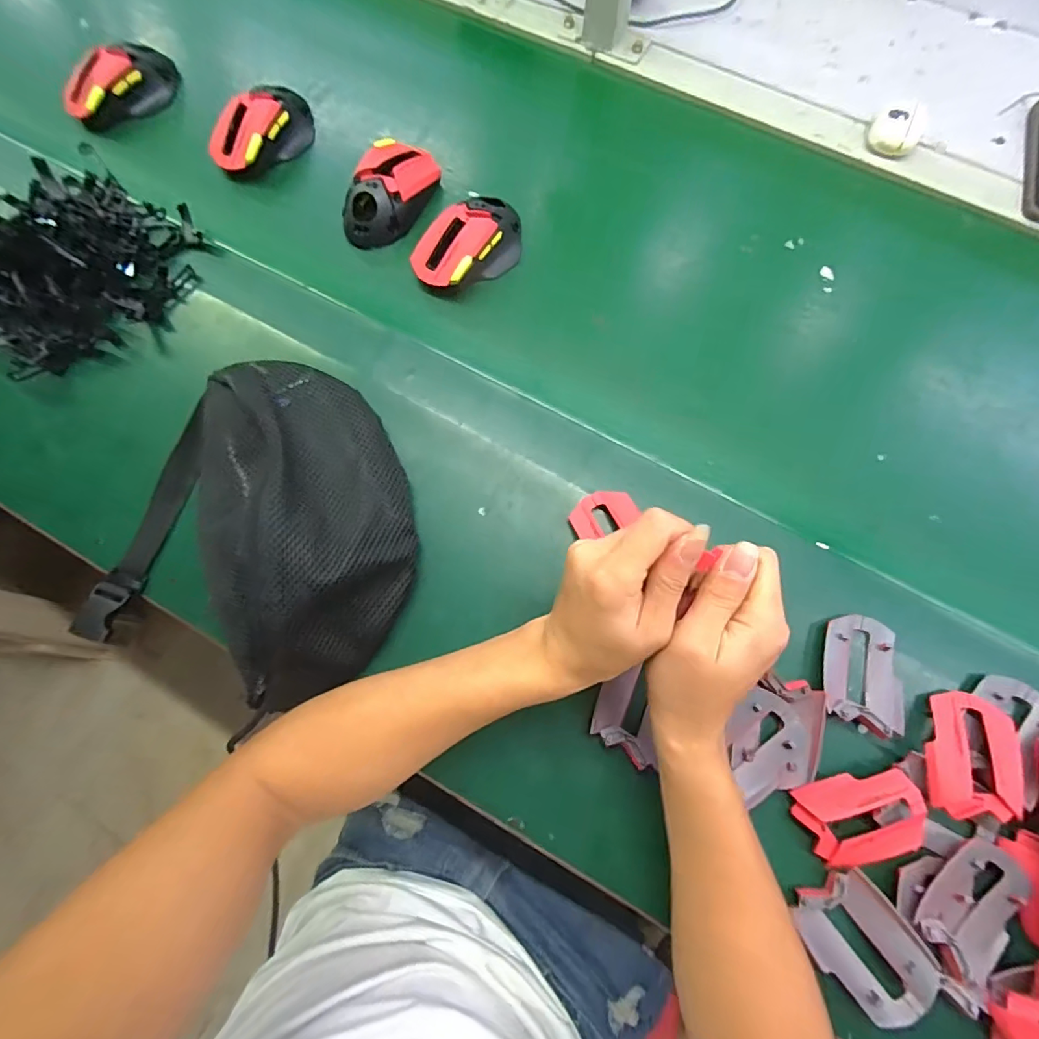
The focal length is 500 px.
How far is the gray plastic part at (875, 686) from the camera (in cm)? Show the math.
Edge pixels: (861, 615), (868, 731)
True size ≈ 8.6 cm
Size in the image = √((868 − 861)² + (731 − 615)²) = 116 px
Depth = focal length × true size ÷ size in the image = 500 × 8.6 ÷ 116 = 37.1 cm
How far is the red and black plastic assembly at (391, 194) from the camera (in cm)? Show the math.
Edge pixels: (416, 147), (353, 246)
True size ≈ 11.6 cm
Size in the image = √((416 − 353)² + (246 − 147)²) = 117 px
Depth = focal length × true size ÷ size in the image = 500 × 11.6 ÷ 117 = 49.6 cm
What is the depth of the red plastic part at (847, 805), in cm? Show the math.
Edge pixels: (790, 809), (928, 810)
True size ≈ 9.4 cm
Size in the image = √((928 − 790)² + (810 − 809)²) = 138 px
Depth = focal length × true size ÷ size in the image = 500 × 9.4 ÷ 138 = 34.1 cm
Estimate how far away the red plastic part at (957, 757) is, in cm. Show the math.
Edge pixels: (962, 691), (962, 820)
True size ≈ 8.9 cm
Size in the image = 820 − 691 = 129 px
Depth = focal length × true size ÷ size in the image = 500 × 8.9 ÷ 129 = 34.5 cm
